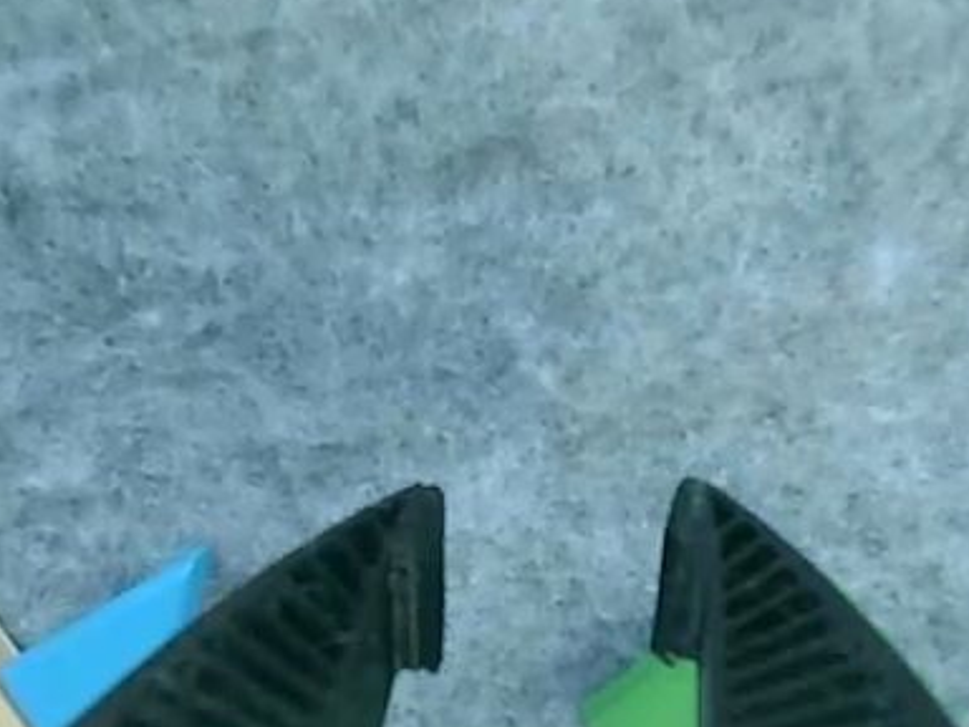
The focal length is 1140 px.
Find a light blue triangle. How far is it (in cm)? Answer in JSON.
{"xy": [61, 677], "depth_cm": 15.5}
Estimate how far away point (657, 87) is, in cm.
14.0
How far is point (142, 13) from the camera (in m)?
0.146
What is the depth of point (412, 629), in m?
0.113
